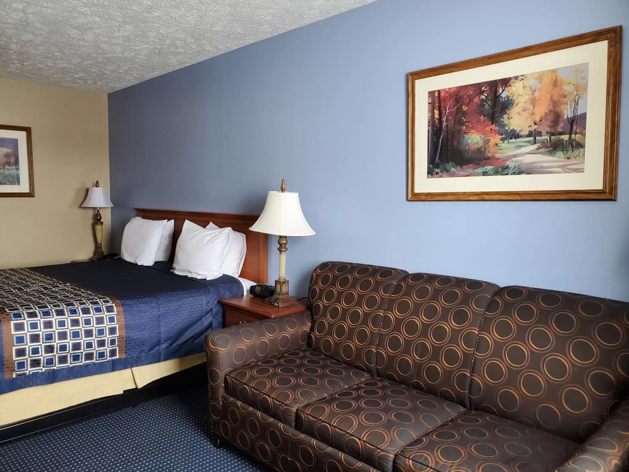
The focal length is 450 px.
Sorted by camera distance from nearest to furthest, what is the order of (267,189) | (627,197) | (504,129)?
(627,197) < (504,129) < (267,189)

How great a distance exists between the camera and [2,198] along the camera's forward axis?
14.3 feet

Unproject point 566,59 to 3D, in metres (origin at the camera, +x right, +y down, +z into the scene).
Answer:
(1.06, -0.74, 1.87)

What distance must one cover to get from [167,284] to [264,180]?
991 mm

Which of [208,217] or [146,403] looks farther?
[208,217]

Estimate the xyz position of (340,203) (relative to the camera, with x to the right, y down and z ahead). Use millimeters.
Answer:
(161, -200, 2752)

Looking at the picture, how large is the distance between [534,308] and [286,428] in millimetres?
1113

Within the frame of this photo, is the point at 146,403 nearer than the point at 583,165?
No

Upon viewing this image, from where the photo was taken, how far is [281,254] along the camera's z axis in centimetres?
277

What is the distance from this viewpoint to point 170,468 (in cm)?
207

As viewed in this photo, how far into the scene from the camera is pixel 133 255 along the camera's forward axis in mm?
3871

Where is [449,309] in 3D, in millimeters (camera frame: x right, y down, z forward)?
(603, 329, 1998)

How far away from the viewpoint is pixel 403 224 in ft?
8.07

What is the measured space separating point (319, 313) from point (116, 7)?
2.13m

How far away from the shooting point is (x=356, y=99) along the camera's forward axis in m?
2.63

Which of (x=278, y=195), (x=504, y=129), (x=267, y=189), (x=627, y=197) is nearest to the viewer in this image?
(x=627, y=197)

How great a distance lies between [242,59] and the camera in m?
3.32

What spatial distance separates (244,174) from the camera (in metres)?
3.37

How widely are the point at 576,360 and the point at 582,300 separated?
25 cm

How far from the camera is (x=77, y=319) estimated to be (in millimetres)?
2396

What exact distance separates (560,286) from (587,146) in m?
0.60

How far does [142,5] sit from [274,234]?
1.52 m

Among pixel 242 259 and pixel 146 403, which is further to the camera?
pixel 242 259
